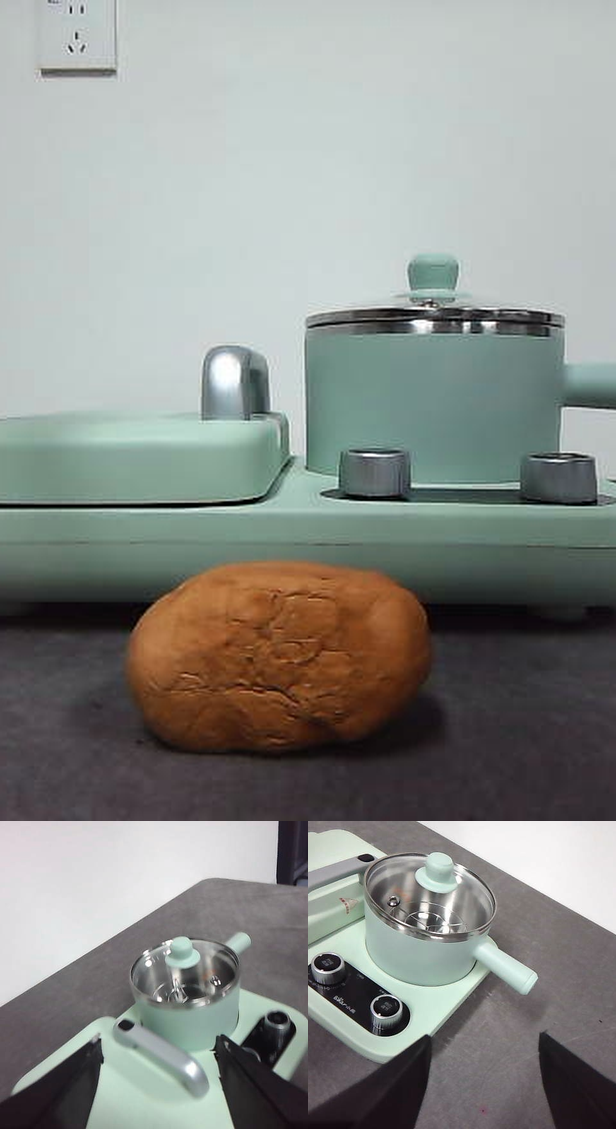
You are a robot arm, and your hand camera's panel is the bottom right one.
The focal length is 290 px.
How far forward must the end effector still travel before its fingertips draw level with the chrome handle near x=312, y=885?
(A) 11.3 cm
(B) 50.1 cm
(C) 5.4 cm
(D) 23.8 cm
D
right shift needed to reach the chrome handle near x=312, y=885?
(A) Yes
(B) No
B
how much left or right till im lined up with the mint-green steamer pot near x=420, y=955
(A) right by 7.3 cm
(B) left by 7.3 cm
B
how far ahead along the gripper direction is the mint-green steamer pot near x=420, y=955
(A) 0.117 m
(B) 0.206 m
B
